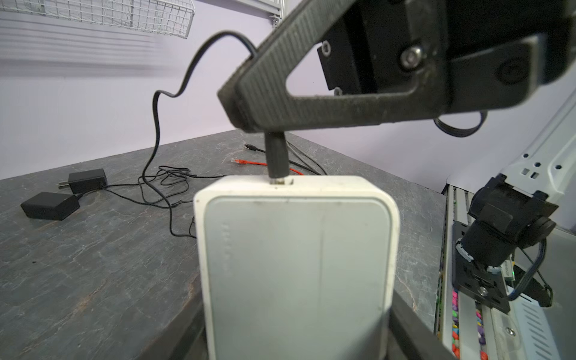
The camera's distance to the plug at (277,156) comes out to seven centimetres.
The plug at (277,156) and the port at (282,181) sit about one centimetre from each other.
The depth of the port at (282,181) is seven centimetres.
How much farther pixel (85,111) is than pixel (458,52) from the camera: thirty-eight centimetres.
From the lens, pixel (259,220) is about seven centimetres away.
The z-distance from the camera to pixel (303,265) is seven centimetres.
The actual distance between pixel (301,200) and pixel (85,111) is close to sixty-three centimetres.
